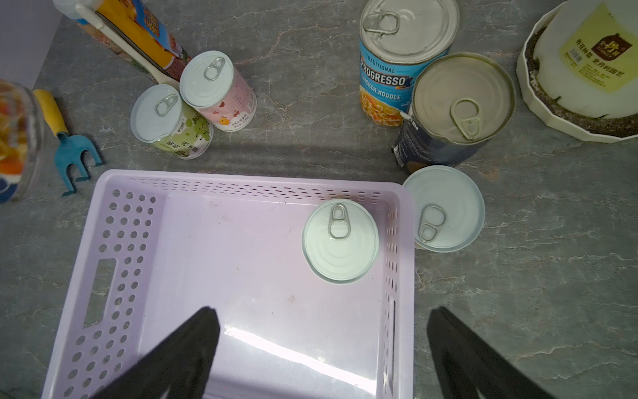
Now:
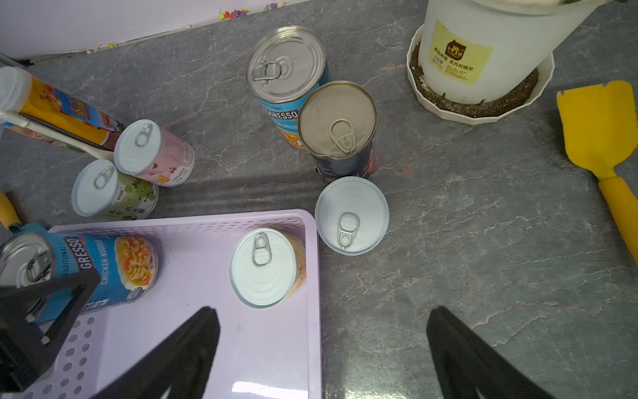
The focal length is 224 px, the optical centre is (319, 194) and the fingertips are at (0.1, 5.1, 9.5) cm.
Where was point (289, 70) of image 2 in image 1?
[409, 28]
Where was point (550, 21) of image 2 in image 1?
out of view
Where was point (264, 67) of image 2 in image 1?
[379, 18]
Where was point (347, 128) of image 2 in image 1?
[473, 111]
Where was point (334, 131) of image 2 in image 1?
[457, 110]
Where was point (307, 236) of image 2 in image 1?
[403, 220]
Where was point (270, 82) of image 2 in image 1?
[385, 37]
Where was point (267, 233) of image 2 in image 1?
[347, 205]
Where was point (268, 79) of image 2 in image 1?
[383, 33]
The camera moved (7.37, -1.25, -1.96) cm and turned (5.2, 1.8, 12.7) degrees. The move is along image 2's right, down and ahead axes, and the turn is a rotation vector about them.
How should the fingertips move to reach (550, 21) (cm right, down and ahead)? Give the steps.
Match in image 1: out of view, so can't triangulate
Estimated depth: about 17.3 cm
Right of the camera: about 17.9 cm
Down from the camera: about -12.6 cm
From the fingertips = (right, down, depth) - fingertips = (17.9, -12.6, 17.3) - (0.1, 5.1, 9.5) = (17.8, -17.7, 7.8) cm
Would the fingertips close on that exact spot? no
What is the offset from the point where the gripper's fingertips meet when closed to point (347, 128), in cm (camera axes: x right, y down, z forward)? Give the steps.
Match in image 1: (473, 111)
Lens distortion: small
Without the rotation = (473, 111) rotated by (-5.2, -1.8, -12.7) degrees = (439, 106)
Shift in x = 439 - 347 = 92 px
Pixels from centre = 439 - 319 = 120 px
Depth = (focal length * move right - pixels from centre * move ahead) / shift = (224 * 7.37 - 120 * (-1.96)) / 92 = (1650.88 - (-235.2)) / 92 = 1886.08 / 92 = 20.5 cm
Right of the camera: about 2.5 cm
Down from the camera: about -5.6 cm
From the fingertips = (right, down, depth) - fingertips = (2.5, -5.6, 20.5) - (0.1, 5.1, 9.5) = (2.4, -10.7, 11.0) cm
Would the fingertips close on that exact spot? no
